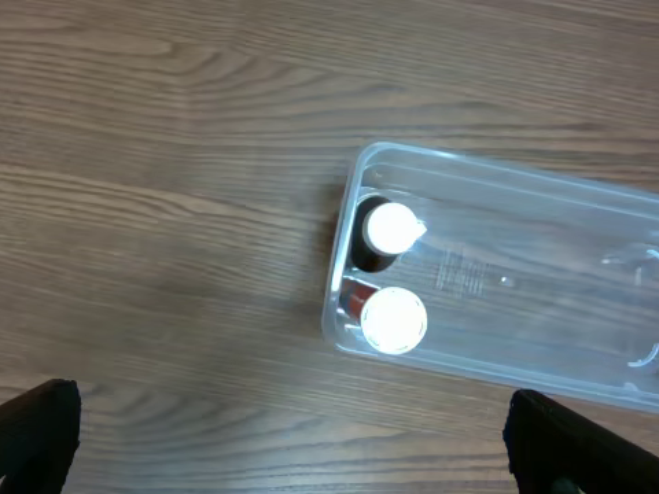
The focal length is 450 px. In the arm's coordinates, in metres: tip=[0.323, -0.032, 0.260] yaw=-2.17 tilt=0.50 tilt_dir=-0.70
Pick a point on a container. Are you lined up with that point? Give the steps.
Container: at (562, 269)
Spot straight below the gripper: (270, 303)
Gap right in the picture ≈ 0.247 m
Gap up in the picture ≈ 0.031 m
Picture right, in the arm's axes = (cos(yaw), sin(yaw)) = (cos(-2.17), sin(-2.17)) = (-0.564, -0.826)
Picture up, in the arm's axes = (-sin(yaw), cos(yaw)) = (0.826, -0.564)
Move = gap right × picture right + gap up × picture up = 0.247 × (-0.564, -0.826) + 0.031 × (0.826, -0.564) = (-0.114, -0.222) m
New position = tip + move = (0.323, -0.032) + (-0.114, -0.222) = (0.209, -0.254) m
Length of the move = √((-0.114)² + (-0.222)²) = 0.250 m
Lined up (within 0.02 m)? 0.250 ≥ 0.02, so no
